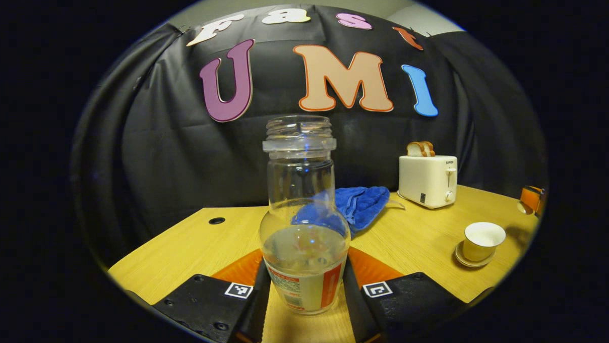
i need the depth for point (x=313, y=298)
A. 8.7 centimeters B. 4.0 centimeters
A.

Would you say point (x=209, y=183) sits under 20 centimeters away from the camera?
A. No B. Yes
A.

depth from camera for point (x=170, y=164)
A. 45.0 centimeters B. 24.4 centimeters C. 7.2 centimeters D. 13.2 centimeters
A.

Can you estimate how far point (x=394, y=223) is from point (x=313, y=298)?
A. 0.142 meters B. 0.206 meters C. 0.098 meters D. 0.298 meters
D.

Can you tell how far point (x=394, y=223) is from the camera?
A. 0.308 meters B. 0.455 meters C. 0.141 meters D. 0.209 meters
A.

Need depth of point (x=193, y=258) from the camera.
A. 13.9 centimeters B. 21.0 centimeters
B.

